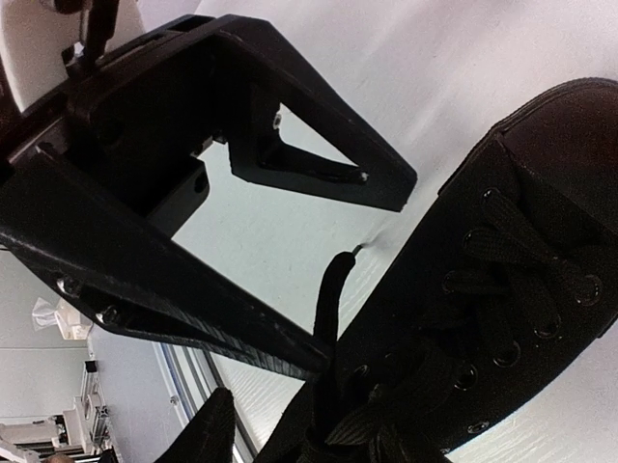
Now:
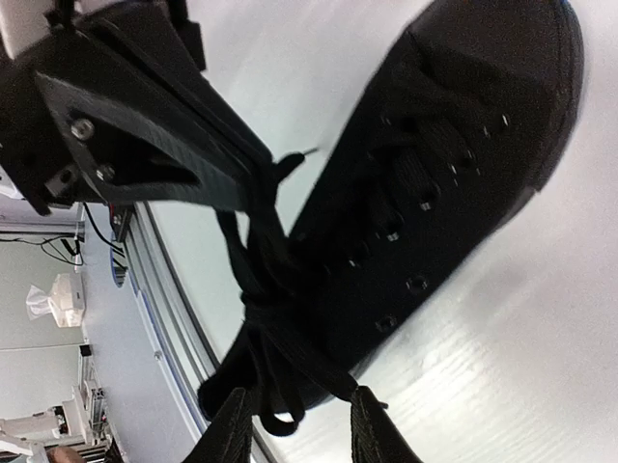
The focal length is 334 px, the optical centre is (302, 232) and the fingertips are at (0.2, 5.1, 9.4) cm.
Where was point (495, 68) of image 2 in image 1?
[599, 224]
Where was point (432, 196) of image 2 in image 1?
[510, 355]
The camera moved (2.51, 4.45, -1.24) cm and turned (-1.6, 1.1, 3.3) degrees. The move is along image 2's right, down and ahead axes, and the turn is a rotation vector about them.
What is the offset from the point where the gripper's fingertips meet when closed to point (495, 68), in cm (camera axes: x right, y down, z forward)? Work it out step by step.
Same point in image 1: (599, 224)
Lens distortion: too large to triangulate
Depth by eye ≈ 8.8 cm
Right of the camera ≈ 6.4 cm
Down from the camera ≈ -5.4 cm
From the fingertips = (right, down, depth) - fingertips = (6.4, -5.4, 8.8) - (0.2, 5.1, 9.4) = (6.2, -10.5, -0.6) cm
Between the fingers? no
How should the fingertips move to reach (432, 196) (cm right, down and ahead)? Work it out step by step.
Same point in image 1: (510, 355)
Lens distortion: too large to triangulate
Depth by eye ≈ 10.2 cm
Right of the camera ≈ 4.2 cm
Down from the camera ≈ -1.2 cm
From the fingertips = (right, down, depth) - fingertips = (4.2, -1.2, 10.2) - (0.2, 5.1, 9.4) = (4.0, -6.3, 0.8) cm
Between the fingers? no
